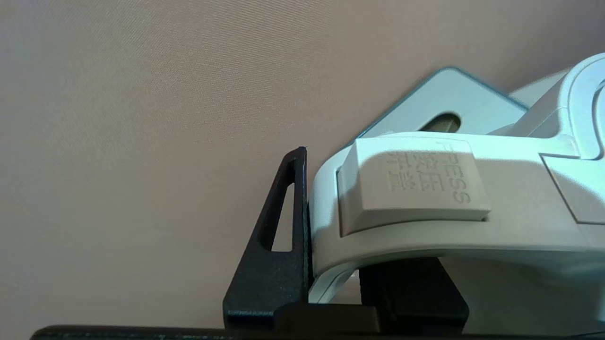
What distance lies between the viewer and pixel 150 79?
246 mm

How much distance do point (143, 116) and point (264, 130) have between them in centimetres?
11.1

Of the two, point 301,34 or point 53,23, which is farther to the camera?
point 301,34

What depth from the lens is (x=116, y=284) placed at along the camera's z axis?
1.217ft

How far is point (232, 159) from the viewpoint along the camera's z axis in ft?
1.06

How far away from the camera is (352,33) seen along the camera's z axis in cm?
28.7

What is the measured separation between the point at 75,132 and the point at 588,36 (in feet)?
2.00

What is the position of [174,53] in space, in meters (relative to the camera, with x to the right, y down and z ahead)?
(-0.100, -0.095, 0.240)

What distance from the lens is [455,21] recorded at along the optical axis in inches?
12.69

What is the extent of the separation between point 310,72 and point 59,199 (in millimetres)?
257

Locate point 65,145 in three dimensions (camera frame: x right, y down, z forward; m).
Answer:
(-0.194, -0.025, 0.252)

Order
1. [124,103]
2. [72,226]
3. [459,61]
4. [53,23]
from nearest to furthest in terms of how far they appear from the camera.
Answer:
[53,23]
[124,103]
[72,226]
[459,61]

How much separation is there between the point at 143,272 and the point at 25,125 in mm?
212

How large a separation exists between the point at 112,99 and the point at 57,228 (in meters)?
0.15

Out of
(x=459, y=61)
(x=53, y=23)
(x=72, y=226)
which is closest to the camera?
(x=53, y=23)

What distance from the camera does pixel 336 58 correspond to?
0.974 ft

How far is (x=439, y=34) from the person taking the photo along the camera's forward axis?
0.33m

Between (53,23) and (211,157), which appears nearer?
(53,23)

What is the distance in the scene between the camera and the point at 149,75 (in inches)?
9.58

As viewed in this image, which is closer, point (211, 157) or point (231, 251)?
point (211, 157)

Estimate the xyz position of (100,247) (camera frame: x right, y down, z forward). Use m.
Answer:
(-0.215, 0.076, 0.328)

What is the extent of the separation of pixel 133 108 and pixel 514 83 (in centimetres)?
46.7

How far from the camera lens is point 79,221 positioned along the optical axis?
300 mm
